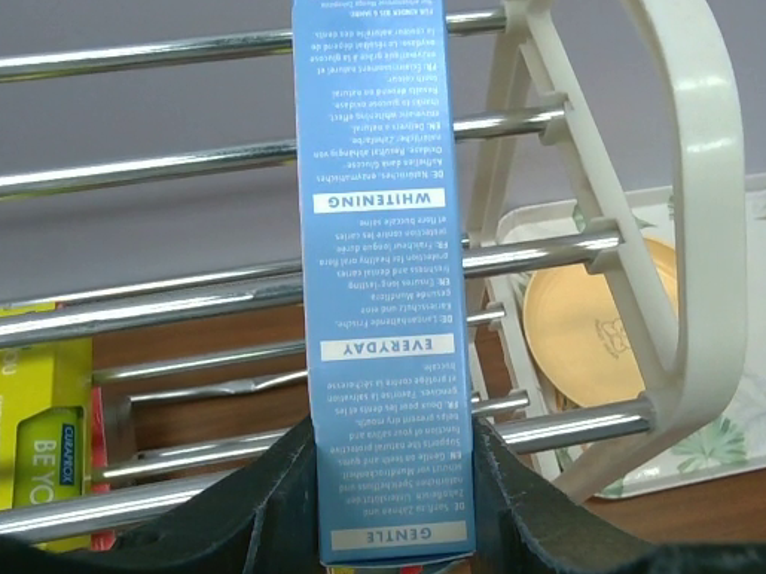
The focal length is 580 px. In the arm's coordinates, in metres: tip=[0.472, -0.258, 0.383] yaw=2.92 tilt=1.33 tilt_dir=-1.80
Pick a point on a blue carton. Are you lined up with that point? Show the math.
Blue carton: at (385, 315)
Going straight down, the gripper lands at: (401, 424)
Error right in the image: about -0.003 m
Error up in the image: about 0.010 m
Image right, in the arm's axes = (cos(yaw), sin(yaw)) = (cos(2.92), sin(2.92)) = (-0.976, 0.220)
Image up, in the arm's axes = (-sin(yaw), cos(yaw)) = (-0.220, -0.976)
Move = error right * image right + error up * image up = -0.003 * (-0.976, 0.220) + 0.010 * (-0.220, -0.976) = (0.001, -0.010) m
Target = tip + move = (0.472, -0.258) + (0.001, -0.010) = (0.473, -0.268) m
Distance to move = sqrt(0.001^2 + (-0.010)^2) = 0.010 m
Lined up (within 0.02 m)? 0.010 < 0.02, so yes
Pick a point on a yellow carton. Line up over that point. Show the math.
Yellow carton: at (34, 420)
Going straight down, the gripper lands at: (401, 424)
Error right in the image: about -0.184 m
Error up in the image: about 0.048 m
Image right, in the arm's axes = (cos(yaw), sin(yaw)) = (cos(2.92), sin(2.92)) = (-0.976, 0.220)
Image up, in the arm's axes = (-sin(yaw), cos(yaw)) = (-0.220, -0.976)
Move = error right * image right + error up * image up = -0.184 * (-0.976, 0.220) + 0.048 * (-0.220, -0.976) = (0.169, -0.087) m
Target = tip + move = (0.472, -0.258) + (0.169, -0.087) = (0.641, -0.345) m
Distance to move = sqrt(0.169^2 + (-0.087)^2) = 0.190 m
Lined up already (within 0.02 m)? 0.190 >= 0.02, so no
